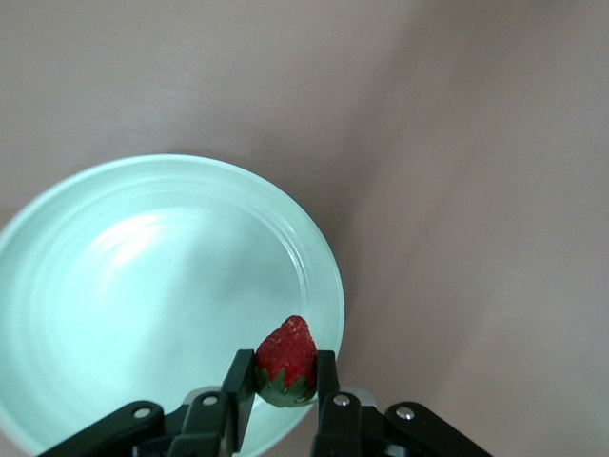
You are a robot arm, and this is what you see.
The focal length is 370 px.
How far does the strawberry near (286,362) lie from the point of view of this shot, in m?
About 0.147m from the camera.
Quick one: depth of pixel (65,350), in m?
I'd estimate 0.210m.
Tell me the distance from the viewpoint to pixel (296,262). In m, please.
Estimated at 0.238m.
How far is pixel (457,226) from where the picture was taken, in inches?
Depth: 10.7in.
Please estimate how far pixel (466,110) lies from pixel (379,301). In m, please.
Looks like 0.148m.
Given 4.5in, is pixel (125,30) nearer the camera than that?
nope
